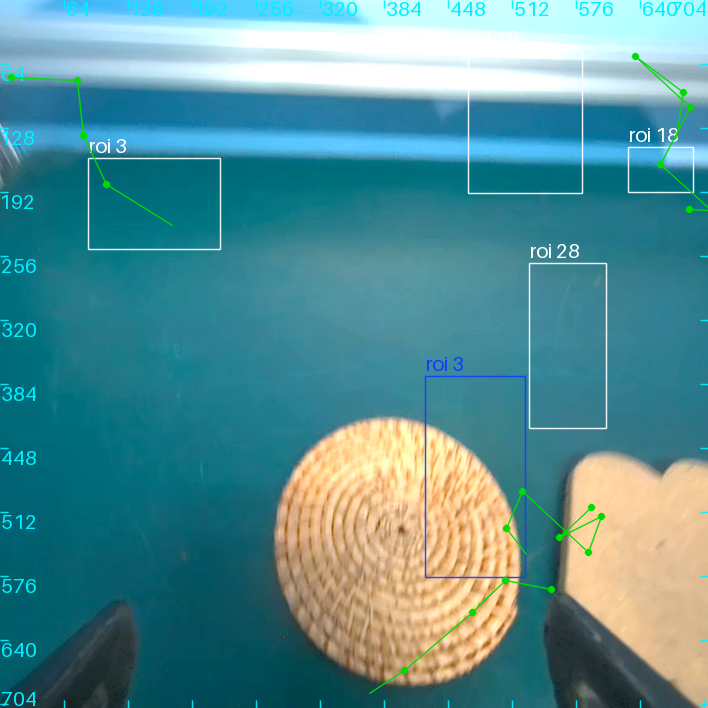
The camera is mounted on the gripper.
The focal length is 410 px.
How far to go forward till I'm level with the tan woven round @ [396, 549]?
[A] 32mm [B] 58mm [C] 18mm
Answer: B
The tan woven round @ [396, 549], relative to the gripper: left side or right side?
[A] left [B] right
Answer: B
